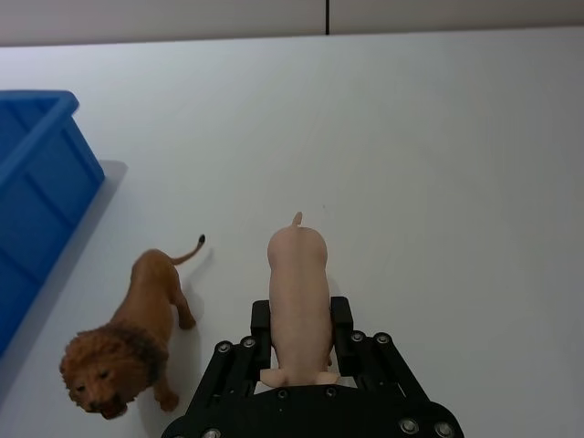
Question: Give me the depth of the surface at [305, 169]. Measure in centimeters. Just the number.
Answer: 29.0

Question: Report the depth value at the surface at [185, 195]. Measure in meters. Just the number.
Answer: 0.280

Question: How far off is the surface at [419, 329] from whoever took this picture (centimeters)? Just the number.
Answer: 19.9

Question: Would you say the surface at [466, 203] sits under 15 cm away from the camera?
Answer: No.

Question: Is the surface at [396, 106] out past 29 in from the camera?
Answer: No.

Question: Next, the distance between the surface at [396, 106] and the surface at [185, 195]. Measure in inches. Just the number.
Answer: 8.2

